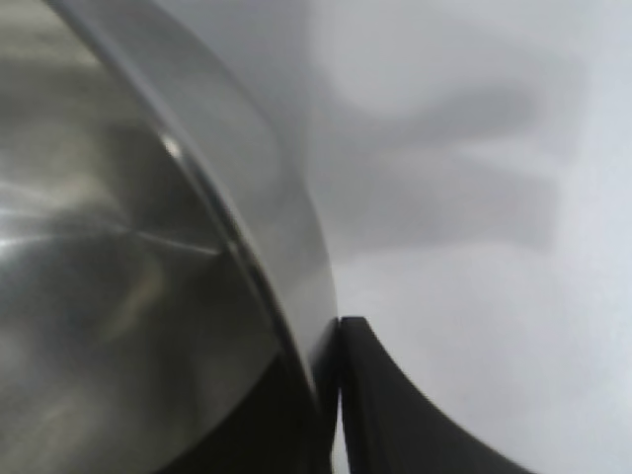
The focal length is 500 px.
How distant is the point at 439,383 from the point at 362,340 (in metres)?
0.107

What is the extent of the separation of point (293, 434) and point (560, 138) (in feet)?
0.430

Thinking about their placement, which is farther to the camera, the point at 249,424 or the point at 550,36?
the point at 550,36

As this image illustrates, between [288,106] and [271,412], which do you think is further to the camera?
[288,106]

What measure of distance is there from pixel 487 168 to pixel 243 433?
0.419 ft

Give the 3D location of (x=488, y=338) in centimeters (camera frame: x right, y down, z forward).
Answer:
(6.2, 4.1, 18.6)

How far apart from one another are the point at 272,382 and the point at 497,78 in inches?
4.83

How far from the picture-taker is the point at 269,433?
7.3 centimetres

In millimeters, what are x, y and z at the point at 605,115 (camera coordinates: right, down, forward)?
(86, -33, 154)

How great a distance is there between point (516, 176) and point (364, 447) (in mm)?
123

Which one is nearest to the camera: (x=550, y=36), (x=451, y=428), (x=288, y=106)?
(x=451, y=428)

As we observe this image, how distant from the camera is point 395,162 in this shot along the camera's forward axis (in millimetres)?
180

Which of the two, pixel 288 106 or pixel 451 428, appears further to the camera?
pixel 288 106

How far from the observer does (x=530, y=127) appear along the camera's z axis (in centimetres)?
16.2

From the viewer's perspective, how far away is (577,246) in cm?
16.7

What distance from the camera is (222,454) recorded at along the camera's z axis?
0.067 m

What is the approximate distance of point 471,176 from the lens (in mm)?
173

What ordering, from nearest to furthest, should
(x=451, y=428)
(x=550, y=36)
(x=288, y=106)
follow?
(x=451, y=428) < (x=550, y=36) < (x=288, y=106)

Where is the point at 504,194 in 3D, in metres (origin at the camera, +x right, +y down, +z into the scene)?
(0.062, -0.011, 0.171)

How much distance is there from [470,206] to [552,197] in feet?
0.084

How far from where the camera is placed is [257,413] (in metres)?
0.079

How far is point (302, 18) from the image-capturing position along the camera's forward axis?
0.177 meters

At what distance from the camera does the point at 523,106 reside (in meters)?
0.161
